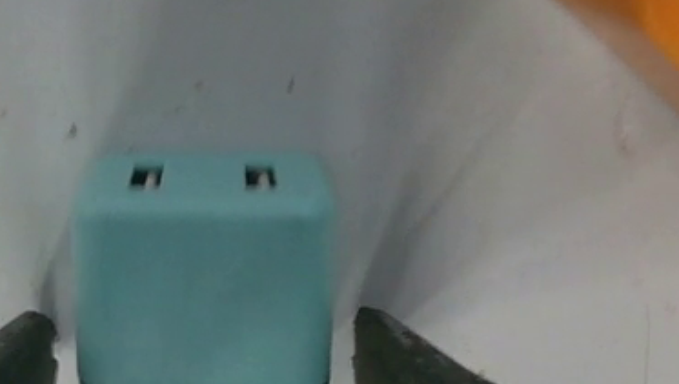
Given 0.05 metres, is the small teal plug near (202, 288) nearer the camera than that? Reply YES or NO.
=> NO
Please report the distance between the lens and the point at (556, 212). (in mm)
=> 150 millimetres
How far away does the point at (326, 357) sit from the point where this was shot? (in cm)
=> 12.6 centimetres
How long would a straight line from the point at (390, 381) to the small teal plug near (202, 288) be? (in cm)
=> 3.1 centimetres
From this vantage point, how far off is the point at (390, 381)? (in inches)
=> 4.7 inches
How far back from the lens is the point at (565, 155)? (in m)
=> 0.146 metres
